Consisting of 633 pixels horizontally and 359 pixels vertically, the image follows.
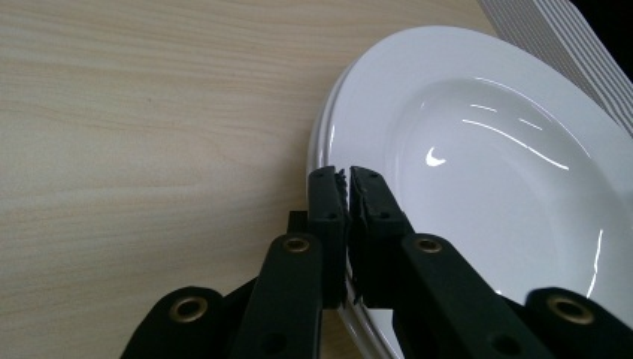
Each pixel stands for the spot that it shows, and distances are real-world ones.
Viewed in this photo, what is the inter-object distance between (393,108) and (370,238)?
10.1 centimetres

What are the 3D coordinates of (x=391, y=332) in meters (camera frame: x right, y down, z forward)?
(0.022, 0.044, 0.091)

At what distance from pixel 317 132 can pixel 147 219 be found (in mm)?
78

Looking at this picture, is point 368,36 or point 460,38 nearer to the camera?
point 460,38

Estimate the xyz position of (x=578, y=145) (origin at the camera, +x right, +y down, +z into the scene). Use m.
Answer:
(0.164, -0.020, 0.199)

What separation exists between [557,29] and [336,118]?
1.619 ft

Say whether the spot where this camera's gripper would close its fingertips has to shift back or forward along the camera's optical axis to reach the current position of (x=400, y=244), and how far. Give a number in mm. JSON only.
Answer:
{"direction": "back", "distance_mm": 41}

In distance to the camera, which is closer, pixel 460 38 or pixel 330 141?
pixel 330 141

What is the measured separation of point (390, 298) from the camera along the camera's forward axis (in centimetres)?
8.1

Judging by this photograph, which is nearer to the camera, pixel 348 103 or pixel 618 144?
pixel 348 103

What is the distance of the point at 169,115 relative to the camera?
0.506 feet

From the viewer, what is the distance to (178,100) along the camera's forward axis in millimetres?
159

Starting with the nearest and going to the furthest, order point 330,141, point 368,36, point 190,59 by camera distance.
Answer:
point 330,141
point 190,59
point 368,36

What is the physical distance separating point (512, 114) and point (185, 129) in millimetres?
193

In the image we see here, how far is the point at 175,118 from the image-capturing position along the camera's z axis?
0.155 metres

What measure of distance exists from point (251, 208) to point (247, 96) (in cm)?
6.5

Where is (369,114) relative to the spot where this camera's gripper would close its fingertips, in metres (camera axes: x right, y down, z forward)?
(0.015, -0.037, 0.038)

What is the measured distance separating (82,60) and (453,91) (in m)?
0.192

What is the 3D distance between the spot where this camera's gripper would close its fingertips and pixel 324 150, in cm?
2.4

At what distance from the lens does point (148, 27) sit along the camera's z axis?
17.0 cm

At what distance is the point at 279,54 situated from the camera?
0.665ft

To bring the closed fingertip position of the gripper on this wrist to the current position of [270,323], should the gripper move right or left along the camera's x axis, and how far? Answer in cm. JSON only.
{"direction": "left", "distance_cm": 1.8}

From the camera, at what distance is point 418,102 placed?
178mm

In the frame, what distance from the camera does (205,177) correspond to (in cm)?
14.9

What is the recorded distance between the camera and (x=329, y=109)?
141mm

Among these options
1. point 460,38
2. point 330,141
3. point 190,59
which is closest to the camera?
point 330,141

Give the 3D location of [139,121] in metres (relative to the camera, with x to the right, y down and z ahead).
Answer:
(-0.080, -0.026, 0.147)
